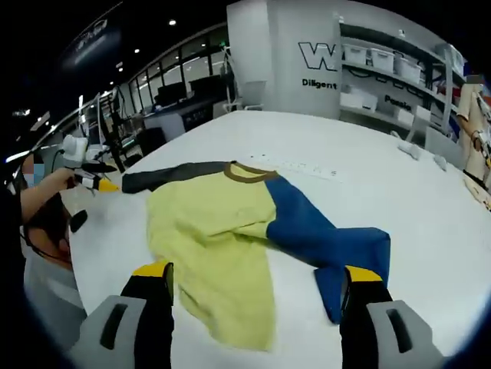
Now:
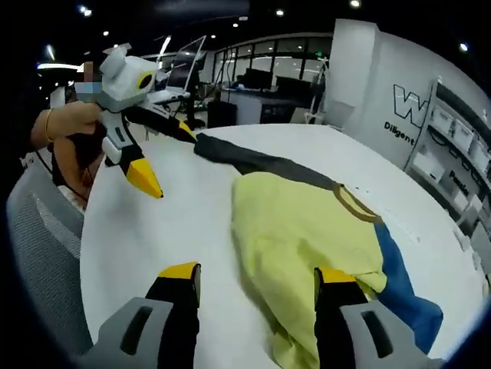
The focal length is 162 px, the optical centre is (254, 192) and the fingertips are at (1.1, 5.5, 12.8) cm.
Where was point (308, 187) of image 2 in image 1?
[201, 178]
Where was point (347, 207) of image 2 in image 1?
[236, 179]
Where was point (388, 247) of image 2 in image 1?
[284, 195]
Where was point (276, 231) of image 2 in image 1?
[174, 227]
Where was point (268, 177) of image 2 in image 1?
[167, 186]
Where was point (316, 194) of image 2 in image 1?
[208, 181]
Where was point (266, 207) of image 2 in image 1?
[162, 209]
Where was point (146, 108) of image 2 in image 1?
[80, 174]
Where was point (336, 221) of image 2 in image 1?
[224, 195]
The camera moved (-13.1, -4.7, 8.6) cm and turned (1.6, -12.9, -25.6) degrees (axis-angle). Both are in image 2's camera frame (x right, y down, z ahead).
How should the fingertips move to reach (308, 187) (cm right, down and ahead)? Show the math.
Same point in image 1: (201, 178)
Lens distortion: too large to triangulate
Depth by eye ≈ 32.5 cm
Right of the camera ≈ 11.3 cm
Down from the camera ≈ -1.1 cm
From the fingertips = (right, down, depth) - fingertips = (11.3, -1.1, 32.5) - (1.1, 5.5, 12.8) = (10.2, -6.6, 19.7) cm
Would the fingertips close on that exact spot? no
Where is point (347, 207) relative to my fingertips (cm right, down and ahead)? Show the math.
Same point in image 1: (236, 179)
Lens distortion: too large to triangulate
Depth by eye ≈ 28.4 cm
Right of the camera ≈ 18.4 cm
Down from the camera ≈ 3.0 cm
From the fingertips = (right, down, depth) - fingertips = (18.4, 3.0, 28.4) - (1.1, 5.5, 12.8) = (17.3, -2.5, 15.6) cm
Would the fingertips close on that exact spot? no
